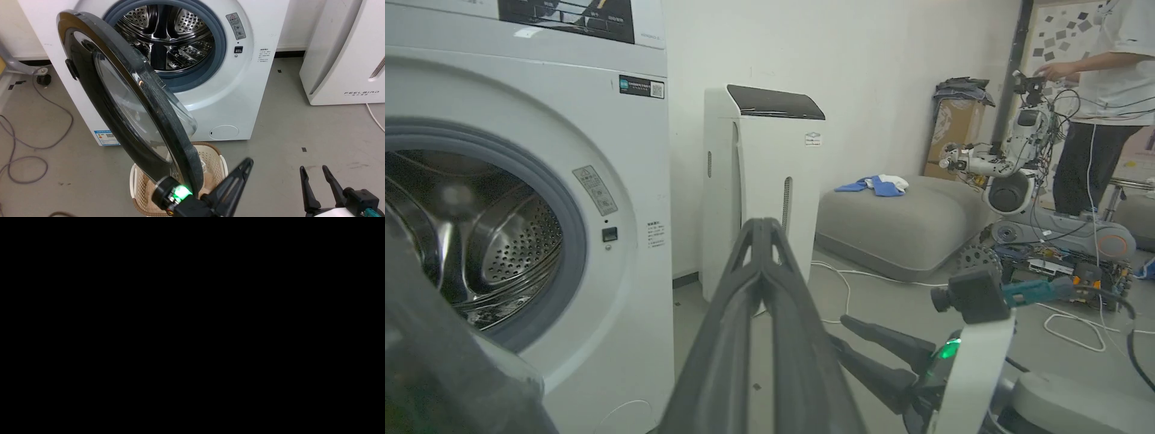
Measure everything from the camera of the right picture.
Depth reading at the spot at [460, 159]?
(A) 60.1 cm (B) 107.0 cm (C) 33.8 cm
(C) 33.8 cm
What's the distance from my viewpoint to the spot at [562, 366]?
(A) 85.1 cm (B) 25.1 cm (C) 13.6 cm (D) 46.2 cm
(D) 46.2 cm
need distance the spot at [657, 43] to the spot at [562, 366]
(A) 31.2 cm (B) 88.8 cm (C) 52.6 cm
(C) 52.6 cm
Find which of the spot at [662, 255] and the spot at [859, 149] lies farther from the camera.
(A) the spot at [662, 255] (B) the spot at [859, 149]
(B) the spot at [859, 149]
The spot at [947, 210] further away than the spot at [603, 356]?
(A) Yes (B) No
(A) Yes
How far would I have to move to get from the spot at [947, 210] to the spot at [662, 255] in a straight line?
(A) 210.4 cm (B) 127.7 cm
(B) 127.7 cm
